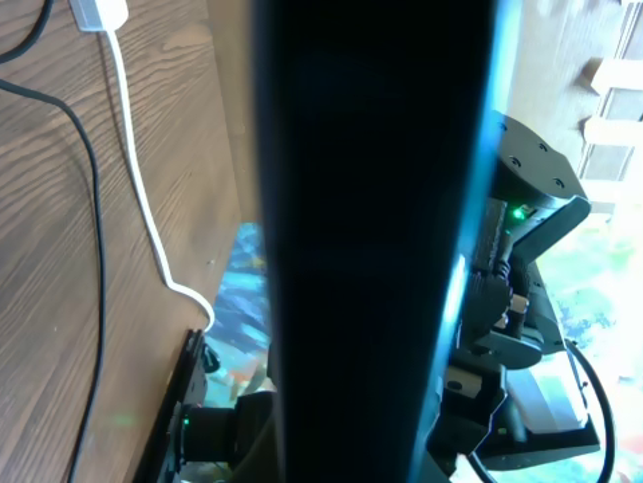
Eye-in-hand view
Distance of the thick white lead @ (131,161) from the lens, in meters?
0.466 meters.
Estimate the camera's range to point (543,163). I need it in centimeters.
I'd say 20.9 centimeters.
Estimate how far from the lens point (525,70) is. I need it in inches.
Looks like 32.8 inches.
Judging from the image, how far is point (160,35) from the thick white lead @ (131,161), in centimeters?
Roughly 19.3 centimeters in a straight line.
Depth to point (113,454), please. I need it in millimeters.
Point (113,454) sits about 425 millimeters away.
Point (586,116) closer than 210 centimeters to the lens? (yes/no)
yes
